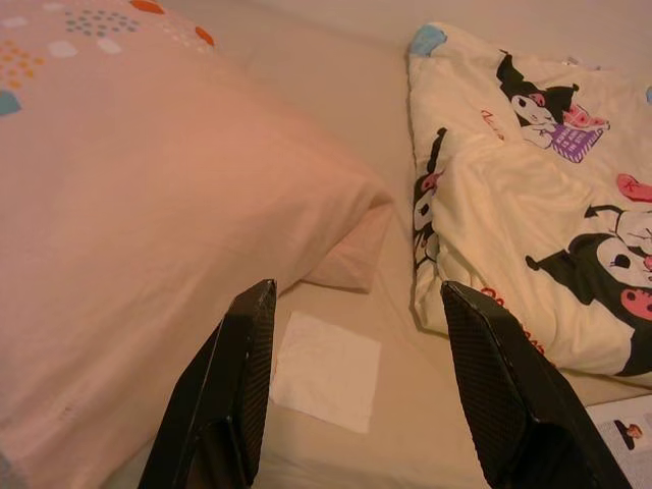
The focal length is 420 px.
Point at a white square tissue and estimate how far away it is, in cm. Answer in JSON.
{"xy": [327, 364], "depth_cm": 42.0}
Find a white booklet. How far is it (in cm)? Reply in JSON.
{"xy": [623, 422], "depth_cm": 47.1}
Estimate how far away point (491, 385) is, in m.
0.081
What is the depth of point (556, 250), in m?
0.509
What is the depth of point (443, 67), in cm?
80.4
